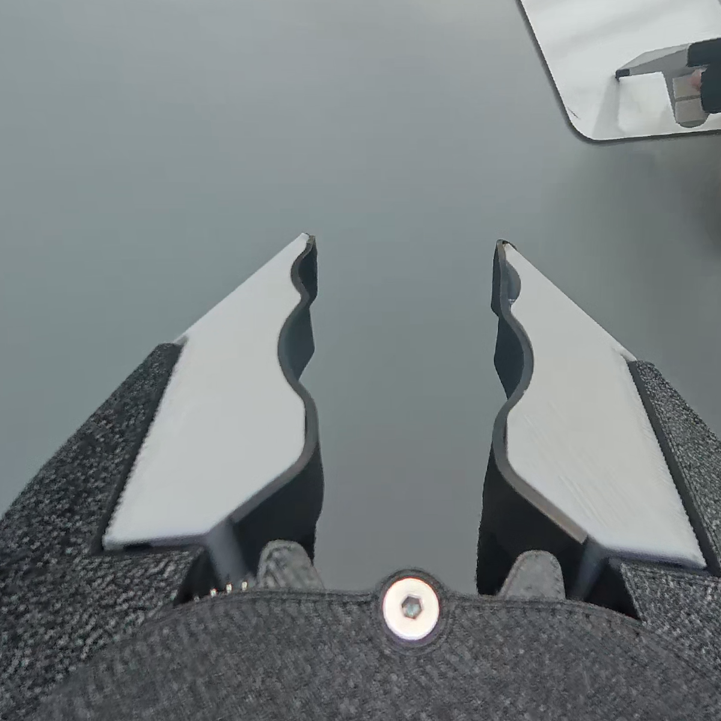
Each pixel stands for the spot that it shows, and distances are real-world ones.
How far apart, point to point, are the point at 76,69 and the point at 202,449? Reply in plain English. Straight-line distance, the point at 76,69 to the point at 202,449: 31.4 cm.
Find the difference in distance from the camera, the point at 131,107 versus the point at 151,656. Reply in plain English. The range offset of the point at 131,107 beyond the point at 151,656 is 23.0 cm.
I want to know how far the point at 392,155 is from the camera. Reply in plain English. The point at 392,155 lies at roughly 30.8 cm from the camera.
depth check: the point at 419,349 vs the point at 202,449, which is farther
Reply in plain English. Checking the point at 419,349 against the point at 202,449, the farther from the camera turns out to be the point at 419,349.
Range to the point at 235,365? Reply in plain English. In camera coordinates, the point at 235,365 has a depth of 9.3 cm.
